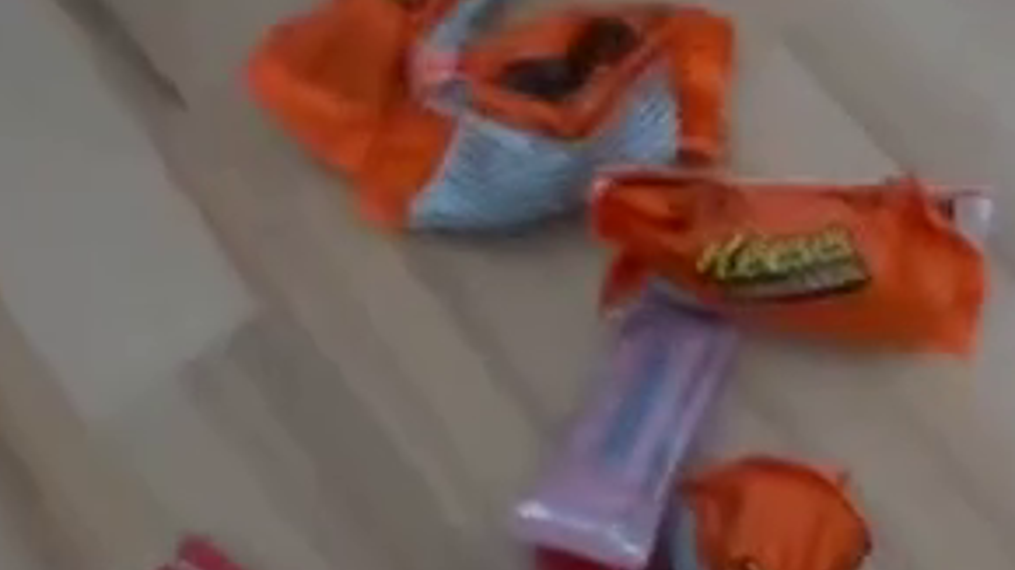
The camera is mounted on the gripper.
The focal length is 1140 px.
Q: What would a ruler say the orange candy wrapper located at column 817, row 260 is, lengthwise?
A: 0.071 m
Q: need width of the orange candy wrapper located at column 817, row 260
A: 0.028 m
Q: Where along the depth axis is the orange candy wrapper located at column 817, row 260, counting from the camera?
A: 0.202 m
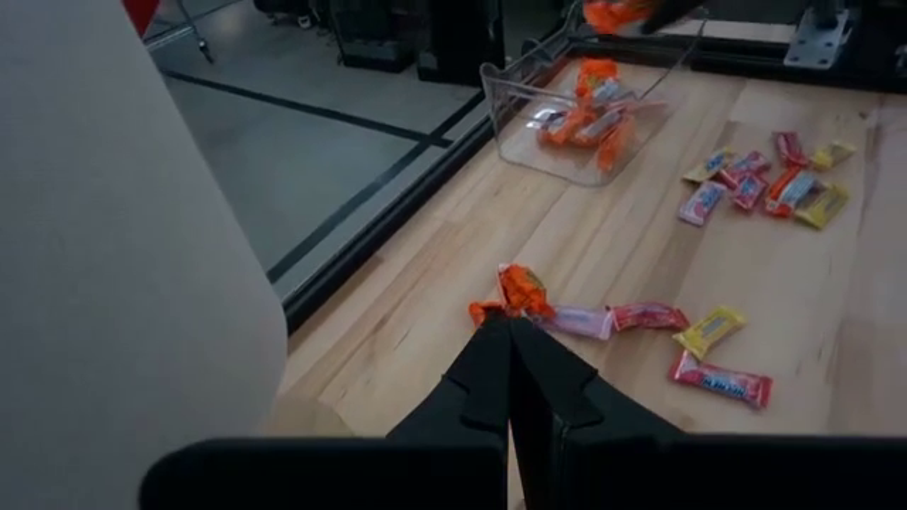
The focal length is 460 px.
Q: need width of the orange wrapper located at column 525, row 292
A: 0.035 m
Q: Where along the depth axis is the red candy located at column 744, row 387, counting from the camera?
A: 0.313 m
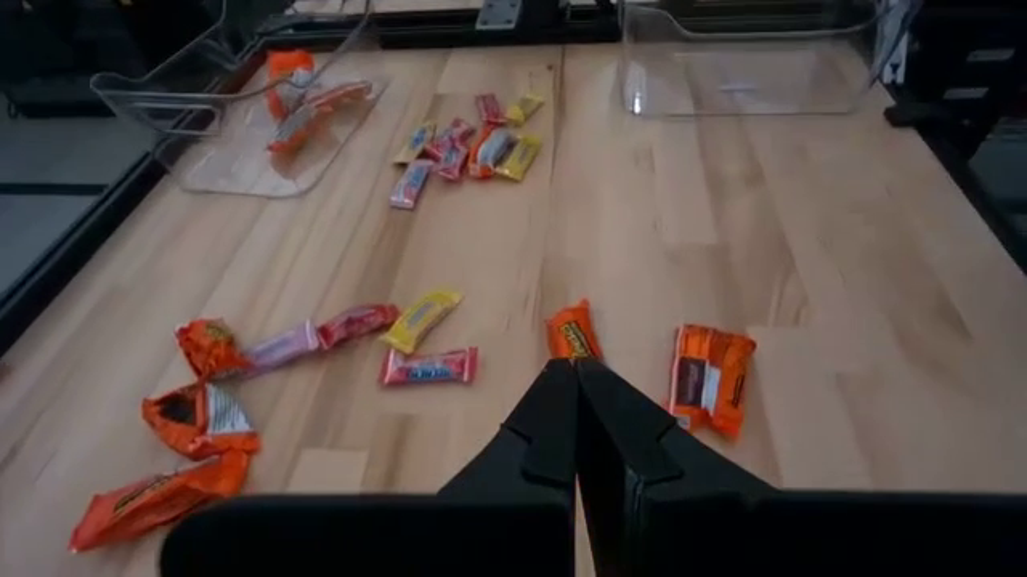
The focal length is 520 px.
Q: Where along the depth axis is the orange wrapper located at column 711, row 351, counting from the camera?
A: 0.310 m
